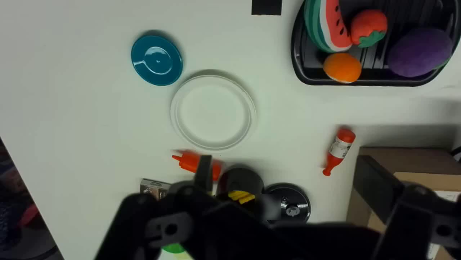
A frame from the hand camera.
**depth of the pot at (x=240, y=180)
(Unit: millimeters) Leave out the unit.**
570

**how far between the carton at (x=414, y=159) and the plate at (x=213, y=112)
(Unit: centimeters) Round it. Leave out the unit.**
40

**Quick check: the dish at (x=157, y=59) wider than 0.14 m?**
No

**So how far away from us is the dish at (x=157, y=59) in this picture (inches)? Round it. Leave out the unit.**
20

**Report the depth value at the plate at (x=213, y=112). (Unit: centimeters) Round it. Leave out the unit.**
55

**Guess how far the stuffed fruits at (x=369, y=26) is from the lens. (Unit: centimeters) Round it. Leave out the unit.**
40

